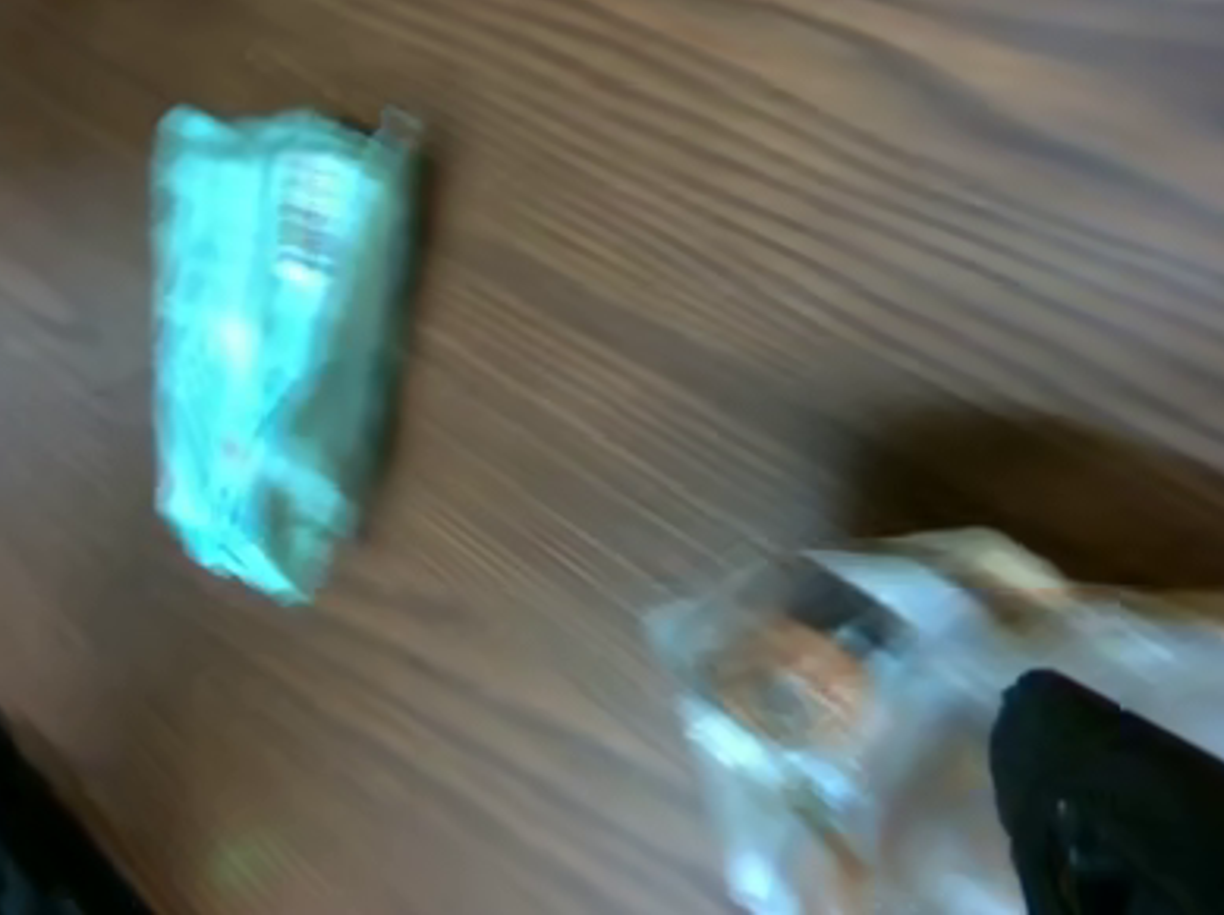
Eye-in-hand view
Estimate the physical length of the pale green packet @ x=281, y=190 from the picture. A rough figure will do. 12cm.
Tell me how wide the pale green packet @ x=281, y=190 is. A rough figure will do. 6cm.
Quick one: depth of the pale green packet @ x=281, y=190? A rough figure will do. 23cm.
